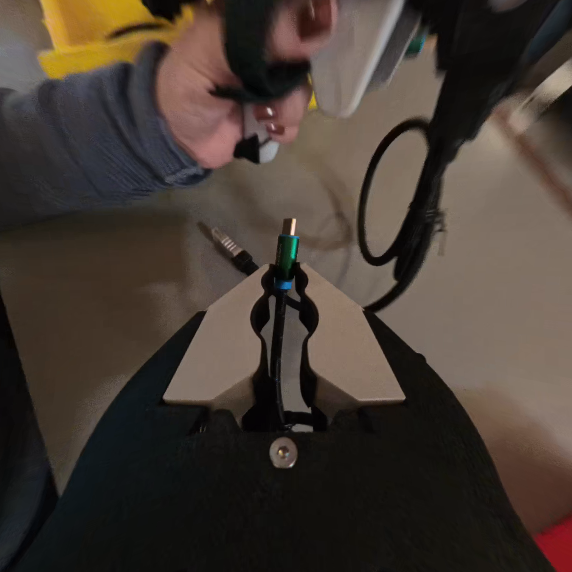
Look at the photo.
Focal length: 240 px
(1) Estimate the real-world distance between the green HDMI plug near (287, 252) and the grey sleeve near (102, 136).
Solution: 14.5 cm.
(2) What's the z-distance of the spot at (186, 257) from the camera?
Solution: 24.0 cm.
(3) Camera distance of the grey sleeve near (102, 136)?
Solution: 15.6 cm.
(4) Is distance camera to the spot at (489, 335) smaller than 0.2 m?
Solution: Nope.
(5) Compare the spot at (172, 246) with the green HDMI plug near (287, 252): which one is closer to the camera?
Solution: The green HDMI plug near (287, 252).
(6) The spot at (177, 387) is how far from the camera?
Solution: 6.7 cm.
